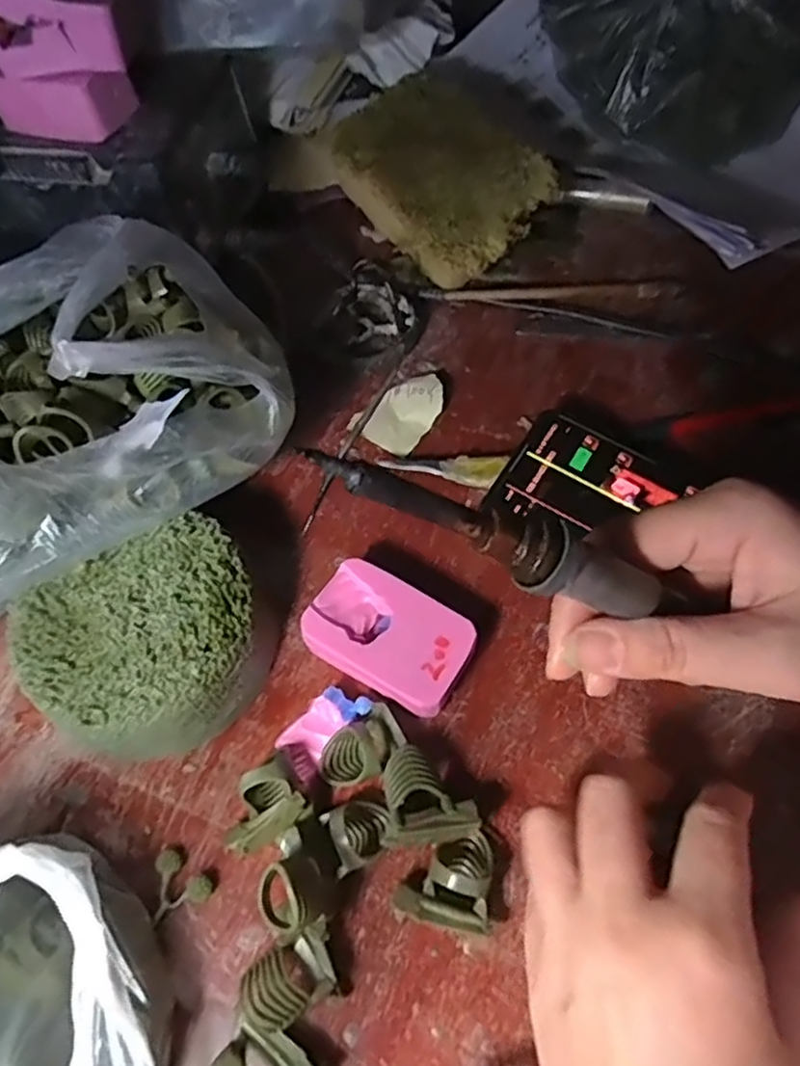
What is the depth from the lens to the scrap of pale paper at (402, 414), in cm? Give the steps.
Opposite edges: (433, 372), (383, 451)
Real size across the line of sight ~ 5.2 cm
Size in pixels = sqrt((433 - 383)**2 + (451 - 372)**2) = 93 px
Focal length ~ 670 px
Distance = focal length * real size / size in pixels = 670 * 5.2 / 93 = 37.5 cm
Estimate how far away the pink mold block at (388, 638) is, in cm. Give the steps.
Opposite edges: (316, 596), (458, 678)
Real size across the line of sight ~ 7.3 cm
Size in pixels = sqrt((458 - 316)**2 + (678 - 596)**2) = 164 px
Distance = focal length * real size / size in pixels = 670 * 7.3 / 164 = 29.8 cm
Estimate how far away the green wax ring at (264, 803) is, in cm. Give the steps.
Opposite edges: (225, 846), (306, 795)
Real size across the line of sight ~ 3.8 cm
Size in pixels = sqrt((306 - 225)**2 + (846 - 795)**2) = 96 px
Distance = focal length * real size / size in pixels = 670 * 3.8 / 96 = 26.5 cm
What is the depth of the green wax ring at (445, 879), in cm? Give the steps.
Opposite edges: (477, 830), (477, 934)
Real size across the line of sight ~ 3.9 cm
Size in pixels = 934 - 830 = 104 px
Distance = focal length * real size / size in pixels = 670 * 3.9 / 104 = 25.1 cm
